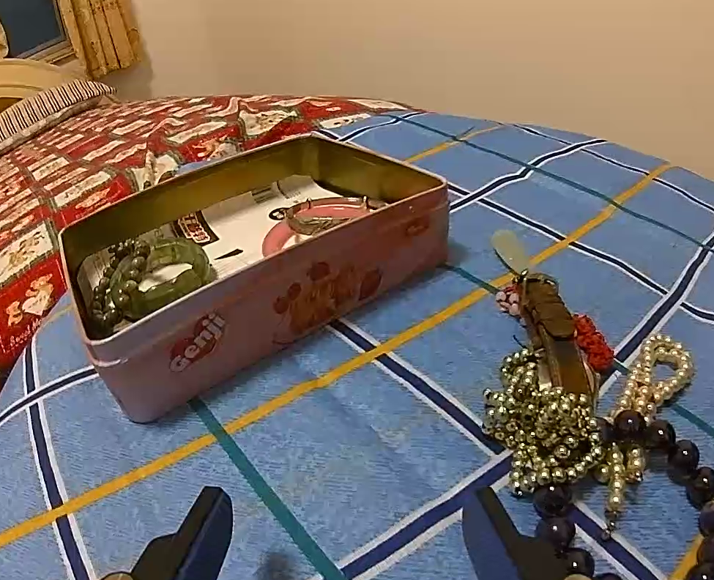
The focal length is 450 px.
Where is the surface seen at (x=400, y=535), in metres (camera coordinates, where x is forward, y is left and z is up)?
(0.130, -0.015, -0.079)

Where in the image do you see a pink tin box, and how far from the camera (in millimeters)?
[268, 307], 194 millimeters

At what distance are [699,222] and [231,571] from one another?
37.6 cm

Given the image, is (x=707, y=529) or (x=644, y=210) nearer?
(x=707, y=529)

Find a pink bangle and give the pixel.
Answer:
(319, 219)

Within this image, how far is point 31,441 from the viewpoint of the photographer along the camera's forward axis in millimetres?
164

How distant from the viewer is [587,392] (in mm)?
159

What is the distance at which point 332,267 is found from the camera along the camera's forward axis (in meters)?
0.208

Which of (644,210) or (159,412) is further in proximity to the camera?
(644,210)

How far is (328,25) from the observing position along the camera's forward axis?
1.629m

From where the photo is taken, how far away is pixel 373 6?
4.735 feet

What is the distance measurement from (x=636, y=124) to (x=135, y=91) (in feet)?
7.293

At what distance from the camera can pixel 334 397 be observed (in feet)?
0.601

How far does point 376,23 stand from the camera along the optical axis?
1.481m

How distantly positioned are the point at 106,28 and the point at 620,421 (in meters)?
2.395

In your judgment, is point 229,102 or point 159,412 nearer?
point 159,412

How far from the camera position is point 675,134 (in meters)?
0.969

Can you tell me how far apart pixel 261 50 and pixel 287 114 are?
173.8 centimetres

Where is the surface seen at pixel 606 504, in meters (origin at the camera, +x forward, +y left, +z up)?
(0.129, -0.091, -0.072)
